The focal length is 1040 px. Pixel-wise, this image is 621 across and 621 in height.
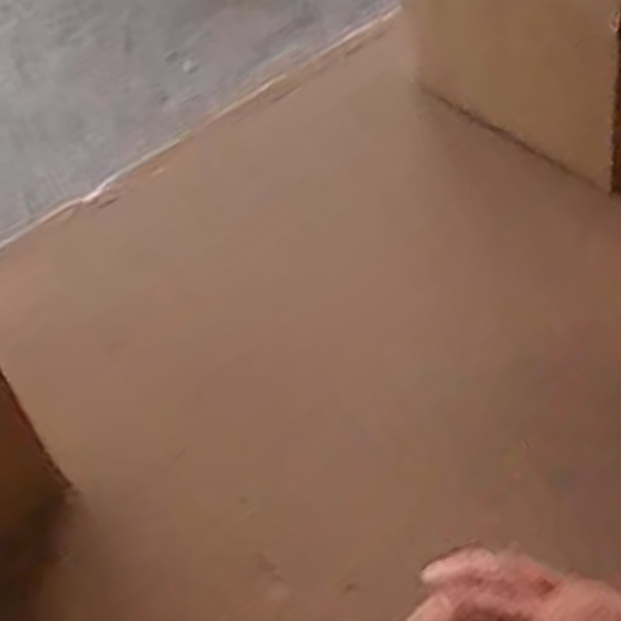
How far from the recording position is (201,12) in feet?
7.870

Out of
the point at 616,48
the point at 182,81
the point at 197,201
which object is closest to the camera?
the point at 616,48

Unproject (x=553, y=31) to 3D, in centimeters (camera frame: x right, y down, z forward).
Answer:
(17.7, -20.5, 73.5)

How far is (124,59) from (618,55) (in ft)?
5.679

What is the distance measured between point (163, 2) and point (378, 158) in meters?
1.782

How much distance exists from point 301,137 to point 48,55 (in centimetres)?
173.7

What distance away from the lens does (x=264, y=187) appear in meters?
0.771

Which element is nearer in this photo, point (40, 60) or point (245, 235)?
point (245, 235)

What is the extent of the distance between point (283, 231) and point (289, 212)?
0.015 m

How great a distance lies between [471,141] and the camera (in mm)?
785

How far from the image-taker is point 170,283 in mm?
759

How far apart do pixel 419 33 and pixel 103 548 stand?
0.455 meters

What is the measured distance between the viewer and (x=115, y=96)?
7.103 ft

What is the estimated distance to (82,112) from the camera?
7.149 ft

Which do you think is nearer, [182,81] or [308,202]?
[308,202]

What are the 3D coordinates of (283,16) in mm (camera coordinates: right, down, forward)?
(-67, -686, 2399)

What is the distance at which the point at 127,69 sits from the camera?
87.78 inches

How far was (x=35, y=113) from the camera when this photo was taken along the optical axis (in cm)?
223.6

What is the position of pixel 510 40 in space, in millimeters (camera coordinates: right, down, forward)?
(152, -207, 772)

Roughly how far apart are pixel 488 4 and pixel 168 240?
11.62 inches

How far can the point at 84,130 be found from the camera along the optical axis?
2.130 metres

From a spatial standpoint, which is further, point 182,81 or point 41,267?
point 182,81

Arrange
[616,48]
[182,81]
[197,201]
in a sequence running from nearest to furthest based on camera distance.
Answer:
1. [616,48]
2. [197,201]
3. [182,81]
